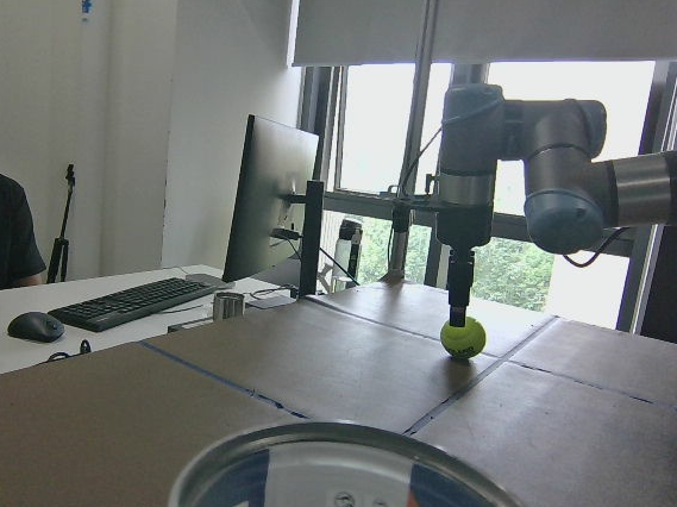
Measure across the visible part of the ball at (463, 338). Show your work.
Actual size ≈ 6.4 cm
Edge pixels: (443, 344), (484, 333)
Apparent size = √((484 − 443)² + (344 − 333)²) = 42 px
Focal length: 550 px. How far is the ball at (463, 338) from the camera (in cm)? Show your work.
Distance from the camera = focal length × actual size ÷ apparent size = 550 × 6.4 ÷ 42 = 83.8 cm
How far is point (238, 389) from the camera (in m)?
0.67
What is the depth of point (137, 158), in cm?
247.5
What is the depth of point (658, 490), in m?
0.53
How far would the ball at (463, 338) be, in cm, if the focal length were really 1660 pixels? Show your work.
Distance from the camera = focal length × actual size ÷ apparent size = 1660 × 6.4 ÷ 42 = 253.0 cm
